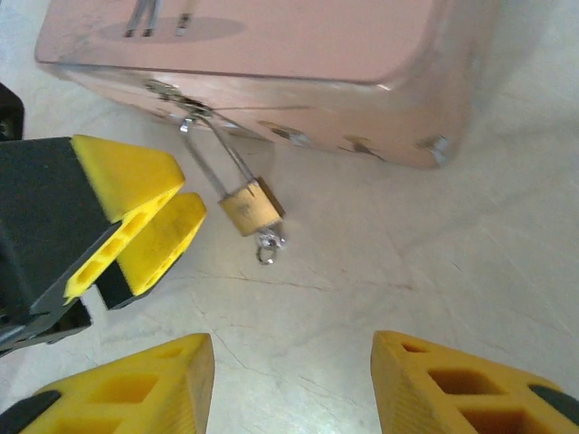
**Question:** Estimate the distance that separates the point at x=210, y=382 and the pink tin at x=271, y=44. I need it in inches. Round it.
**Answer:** 4

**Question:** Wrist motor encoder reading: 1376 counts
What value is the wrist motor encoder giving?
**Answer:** The wrist motor encoder reads 1376 counts.

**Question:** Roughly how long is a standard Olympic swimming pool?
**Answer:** 50 metres

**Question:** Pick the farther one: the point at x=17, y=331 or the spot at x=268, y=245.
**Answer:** spot at x=268, y=245

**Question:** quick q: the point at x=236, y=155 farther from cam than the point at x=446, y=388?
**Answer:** yes

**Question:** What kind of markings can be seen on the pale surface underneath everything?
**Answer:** It has thin, irregular lines running across it, like cracks or veins.

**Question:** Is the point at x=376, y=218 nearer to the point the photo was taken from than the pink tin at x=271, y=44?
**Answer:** no

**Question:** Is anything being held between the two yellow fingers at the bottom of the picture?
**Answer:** No, nothing

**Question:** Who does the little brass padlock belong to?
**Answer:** The photo doesn't show who owns the padlock, so I can't tell.

